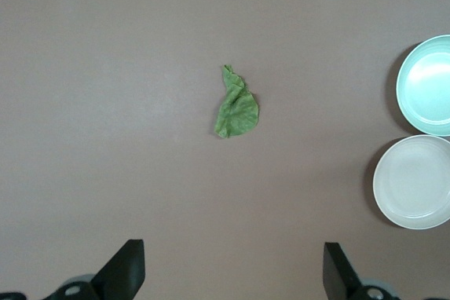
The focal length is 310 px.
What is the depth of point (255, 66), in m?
0.619
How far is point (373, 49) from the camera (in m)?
0.615
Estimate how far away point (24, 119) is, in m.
0.631
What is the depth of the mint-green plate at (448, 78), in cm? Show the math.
True span ≈ 19.8 cm
Edges: (446, 34), (446, 135)
Apparent span = 135 − 34 = 101 px
Distance = focal length × true span / apparent span = 310 × 19.8 / 101 = 60.8 cm
